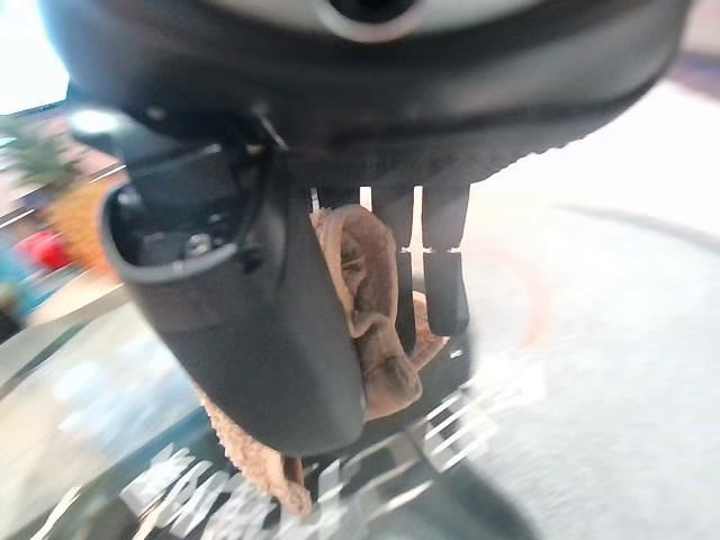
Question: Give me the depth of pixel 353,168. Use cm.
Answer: I'd estimate 6.6 cm.

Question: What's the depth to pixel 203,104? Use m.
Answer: Looks like 0.052 m.

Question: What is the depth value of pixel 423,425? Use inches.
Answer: The depth is 5.7 in.

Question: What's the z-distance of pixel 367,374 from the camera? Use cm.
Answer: That's 9.7 cm.

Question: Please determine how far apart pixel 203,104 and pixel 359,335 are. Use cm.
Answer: The distance is about 6.5 cm.

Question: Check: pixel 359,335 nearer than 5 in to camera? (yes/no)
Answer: Yes.

